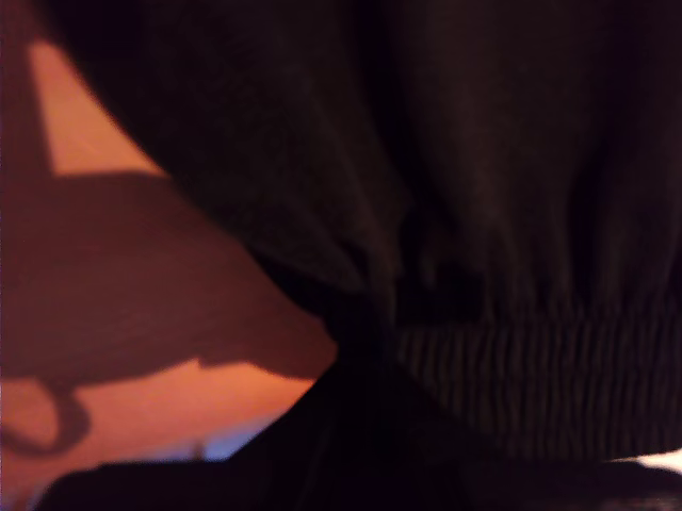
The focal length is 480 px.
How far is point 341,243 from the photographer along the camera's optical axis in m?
0.134

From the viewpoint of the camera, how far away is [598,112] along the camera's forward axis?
13.7cm

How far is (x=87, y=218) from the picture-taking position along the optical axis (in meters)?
0.136

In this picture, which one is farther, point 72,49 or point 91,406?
point 91,406

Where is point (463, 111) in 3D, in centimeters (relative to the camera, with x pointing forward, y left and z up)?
(12.6, -2.9, 4.0)

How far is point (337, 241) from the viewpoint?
13.4cm

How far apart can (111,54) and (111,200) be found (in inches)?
1.61

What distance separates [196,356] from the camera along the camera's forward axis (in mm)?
170

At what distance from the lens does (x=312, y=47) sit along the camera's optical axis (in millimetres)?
115

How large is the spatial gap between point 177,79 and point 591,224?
0.406 feet

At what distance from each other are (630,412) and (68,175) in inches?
7.64

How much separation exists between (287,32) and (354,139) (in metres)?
0.030

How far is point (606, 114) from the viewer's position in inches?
5.38

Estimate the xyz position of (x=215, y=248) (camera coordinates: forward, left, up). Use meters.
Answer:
(0.147, 0.042, 0.005)

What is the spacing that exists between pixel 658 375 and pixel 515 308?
0.199ft

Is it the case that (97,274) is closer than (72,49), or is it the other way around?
(72,49)

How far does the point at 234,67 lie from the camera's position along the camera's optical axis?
113 millimetres

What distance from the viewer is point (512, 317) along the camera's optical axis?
0.155 meters

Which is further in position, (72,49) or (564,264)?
(564,264)

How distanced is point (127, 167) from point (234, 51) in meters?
0.042

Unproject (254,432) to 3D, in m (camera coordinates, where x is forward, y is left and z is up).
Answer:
(0.195, 0.040, -0.068)
